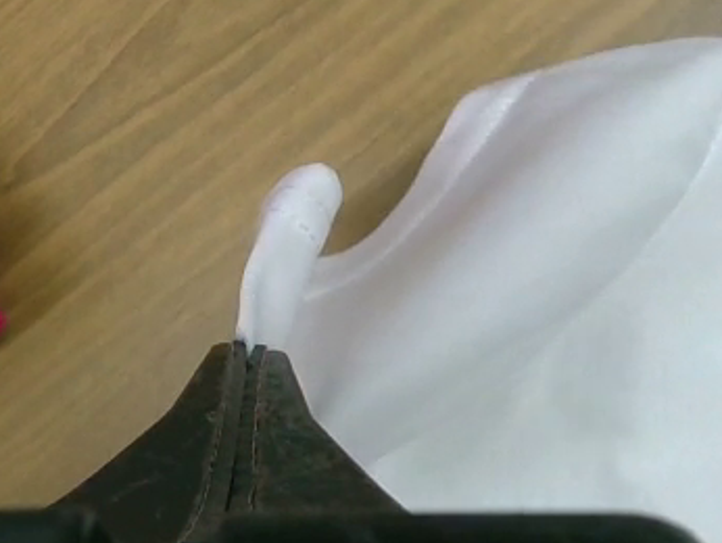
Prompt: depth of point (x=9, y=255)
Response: 0.275 m.

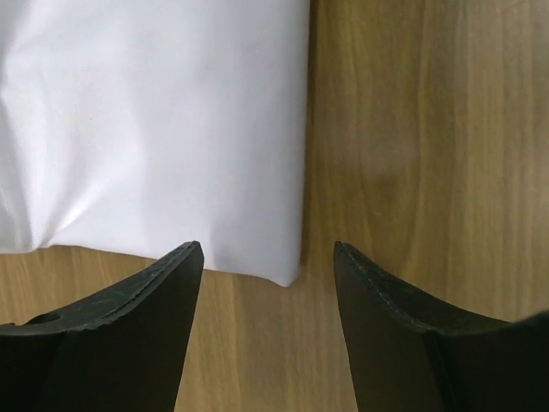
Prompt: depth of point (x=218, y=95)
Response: 0.165 m.

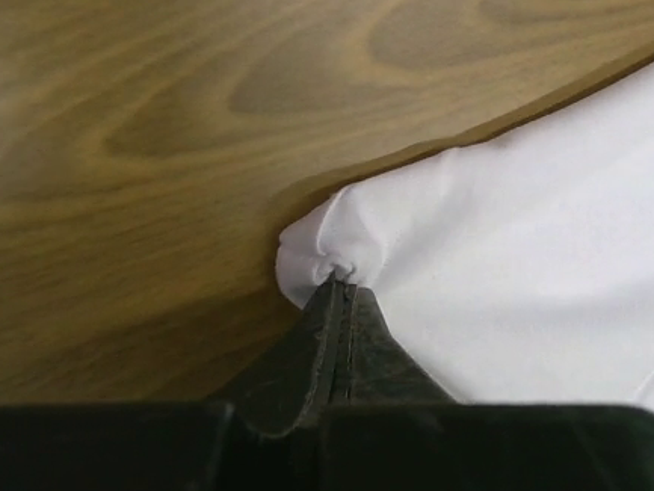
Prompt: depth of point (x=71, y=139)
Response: 0.122 m.

